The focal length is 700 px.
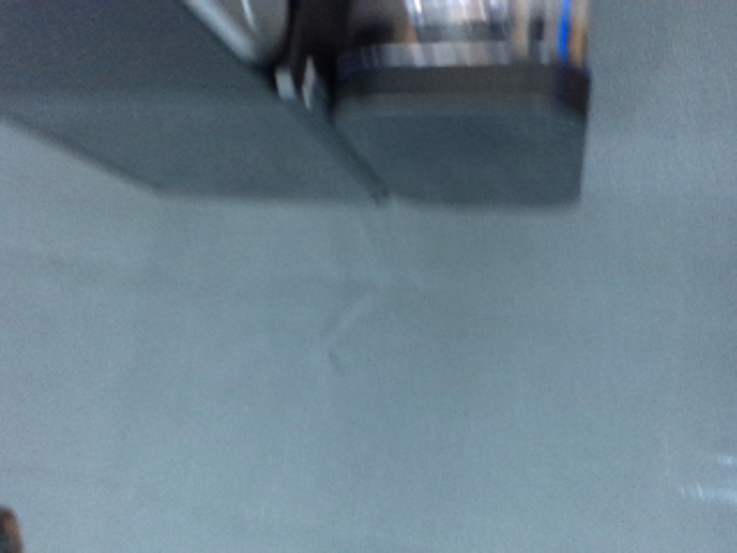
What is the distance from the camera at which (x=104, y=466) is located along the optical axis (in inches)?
17.18

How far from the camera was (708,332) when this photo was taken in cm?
36.7

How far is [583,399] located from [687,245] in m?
0.099

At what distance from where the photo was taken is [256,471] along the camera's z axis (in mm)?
409

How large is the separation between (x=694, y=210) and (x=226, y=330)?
10.87 inches

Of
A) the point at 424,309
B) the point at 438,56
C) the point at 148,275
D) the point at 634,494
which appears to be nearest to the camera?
the point at 438,56

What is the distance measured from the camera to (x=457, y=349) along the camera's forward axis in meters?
0.394

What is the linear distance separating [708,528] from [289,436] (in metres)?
0.224

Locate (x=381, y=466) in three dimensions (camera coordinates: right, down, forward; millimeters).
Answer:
(0, 106, 390)

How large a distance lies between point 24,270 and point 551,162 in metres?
0.381

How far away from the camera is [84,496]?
435mm

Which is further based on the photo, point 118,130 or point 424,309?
point 424,309

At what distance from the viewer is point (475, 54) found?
0.198m

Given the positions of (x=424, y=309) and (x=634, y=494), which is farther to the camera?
(x=424, y=309)

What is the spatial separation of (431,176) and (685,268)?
0.597ft

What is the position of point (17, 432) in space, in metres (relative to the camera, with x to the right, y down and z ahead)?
(-0.232, 0.100, 0.453)

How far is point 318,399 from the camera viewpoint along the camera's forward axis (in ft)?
1.332

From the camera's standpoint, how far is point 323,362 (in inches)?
16.12

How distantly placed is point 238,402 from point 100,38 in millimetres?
283

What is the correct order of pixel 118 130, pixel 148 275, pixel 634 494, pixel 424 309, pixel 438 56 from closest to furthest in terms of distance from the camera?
pixel 438 56, pixel 118 130, pixel 634 494, pixel 424 309, pixel 148 275

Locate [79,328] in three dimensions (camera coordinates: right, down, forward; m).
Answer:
(-0.195, 0.034, 0.459)

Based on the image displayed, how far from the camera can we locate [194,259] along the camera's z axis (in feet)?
1.480

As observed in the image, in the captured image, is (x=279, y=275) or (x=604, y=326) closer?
(x=604, y=326)
